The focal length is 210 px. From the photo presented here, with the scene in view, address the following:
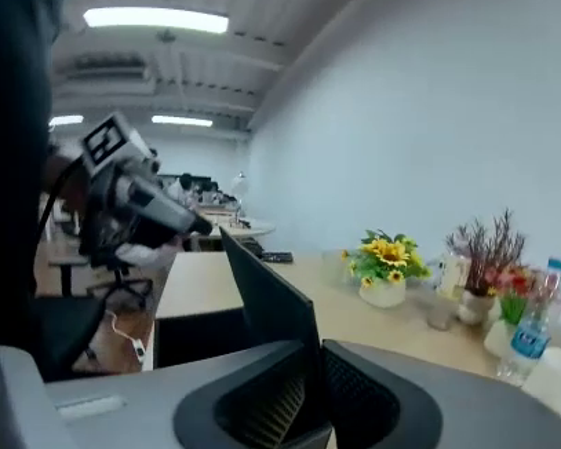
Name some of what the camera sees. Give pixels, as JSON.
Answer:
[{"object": "thin black lid panel", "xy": [269, 292]}]

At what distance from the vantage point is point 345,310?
46.1 centimetres

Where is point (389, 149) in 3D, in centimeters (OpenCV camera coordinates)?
(59.4, -43.4, 103.6)

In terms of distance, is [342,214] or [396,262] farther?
[342,214]

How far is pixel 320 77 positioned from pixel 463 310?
2115mm

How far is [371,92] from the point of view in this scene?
1147 millimetres

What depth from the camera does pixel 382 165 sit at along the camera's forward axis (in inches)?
43.08

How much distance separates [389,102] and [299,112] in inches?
51.90

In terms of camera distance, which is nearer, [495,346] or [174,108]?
[495,346]

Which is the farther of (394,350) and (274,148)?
(274,148)

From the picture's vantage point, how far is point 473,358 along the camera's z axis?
0.806 ft

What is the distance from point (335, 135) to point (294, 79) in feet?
4.559

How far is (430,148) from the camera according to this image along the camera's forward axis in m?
0.793

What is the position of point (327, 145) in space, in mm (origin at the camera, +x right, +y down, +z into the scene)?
(371, -661, 1642)

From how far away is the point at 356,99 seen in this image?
1.285m

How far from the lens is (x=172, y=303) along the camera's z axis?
459 millimetres

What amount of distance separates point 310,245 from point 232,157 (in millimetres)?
3816

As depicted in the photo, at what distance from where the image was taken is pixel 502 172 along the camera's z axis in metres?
0.495
